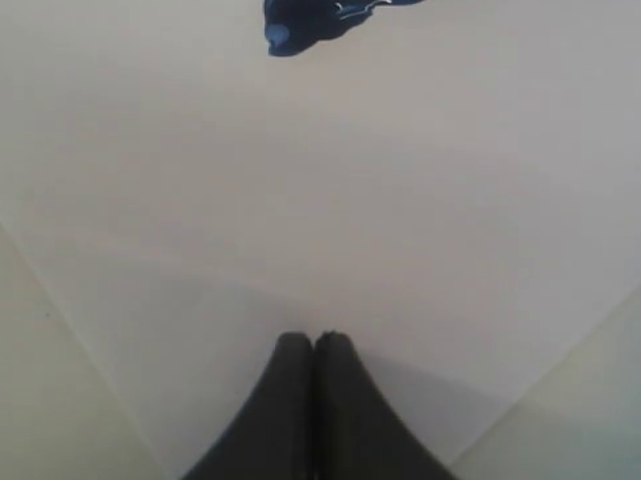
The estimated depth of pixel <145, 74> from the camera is 0.16 metres.
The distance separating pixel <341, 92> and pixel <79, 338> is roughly 0.09 metres.
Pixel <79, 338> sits 0.14 metres from the camera.
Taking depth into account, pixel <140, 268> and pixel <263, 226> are 0.03 metres apart.
